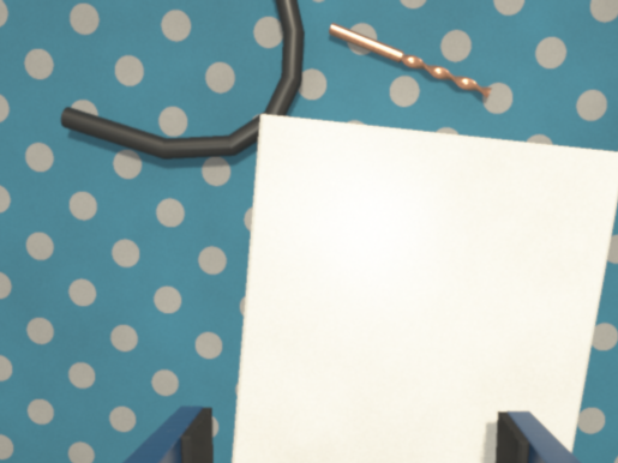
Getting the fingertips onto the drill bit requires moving 14 millimetres right, 98 millimetres up and 62 millimetres forward.
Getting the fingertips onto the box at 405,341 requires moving 11 millimetres right, 24 millimetres up and 7 millimetres forward.
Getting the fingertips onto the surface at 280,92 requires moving 22 millimetres left, 88 millimetres up and 59 millimetres forward.
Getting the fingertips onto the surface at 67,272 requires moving 94 millimetres left, 33 millimetres up and 68 millimetres forward.
